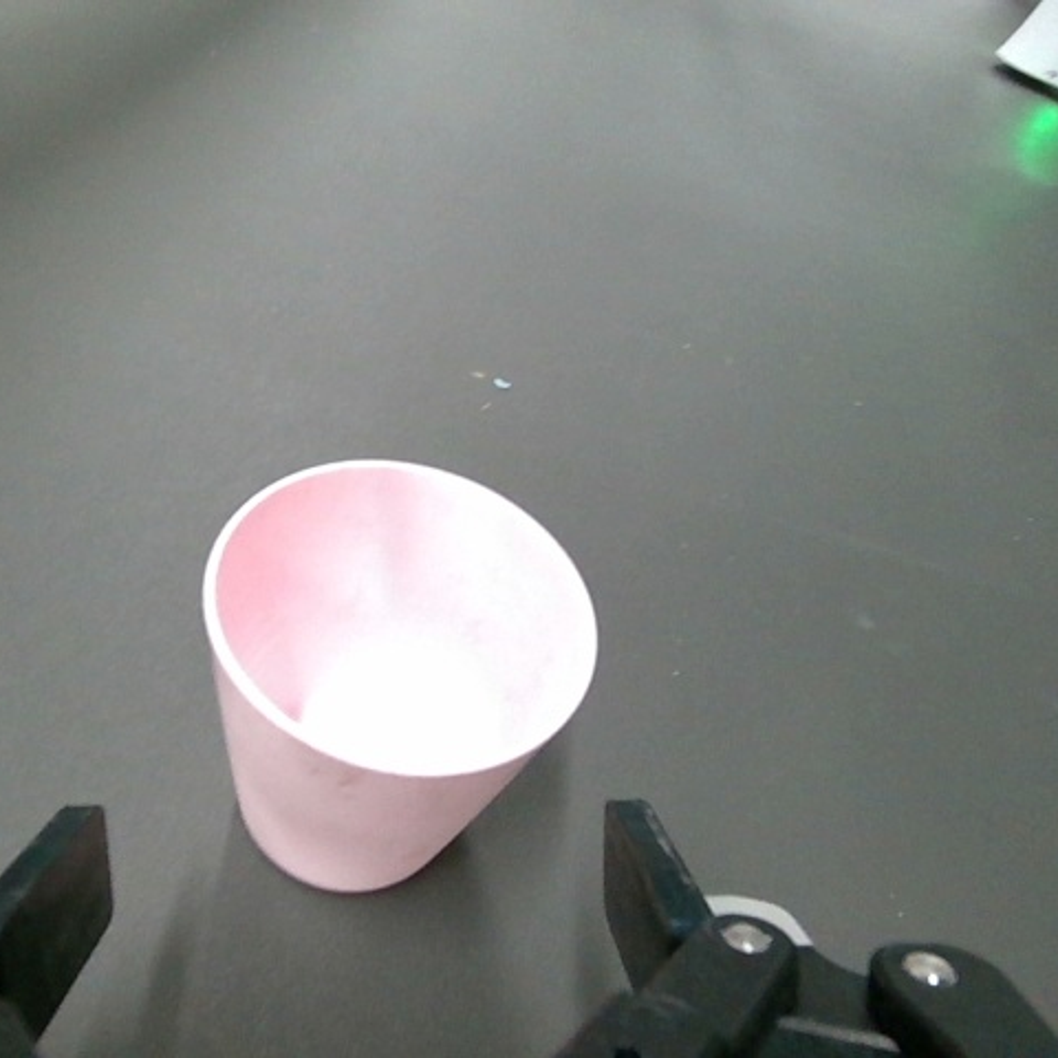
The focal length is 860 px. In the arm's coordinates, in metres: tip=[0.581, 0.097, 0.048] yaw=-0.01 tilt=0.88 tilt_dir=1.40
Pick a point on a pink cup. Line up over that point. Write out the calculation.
Pink cup: at (404, 638)
Spot straight below the gripper: (361, 861)
Offset right in the picture: about 0.011 m
Offset up in the picture: about 0.065 m
Picture right, in the arm's axes = (cos(yaw), sin(yaw)) = (cos(-0.01), sin(-0.01)) = (1.000, -0.010)
Picture up, in the arm's axes = (-sin(yaw), cos(yaw)) = (0.010, 1.000)
Move = offset right * picture right + offset up * picture up = 0.011 * (1.000, -0.010) + 0.065 * (0.010, 1.000) = (0.012, 0.065) m
Target = tip + move = (0.581, 0.097) + (0.012, 0.065) = (0.593, 0.162) m
Length of the move = sqrt(0.012^2 + 0.065^2) = 0.066 m
Lined up before the move (within 0.02 m)? 0.066 >= 0.02, so no
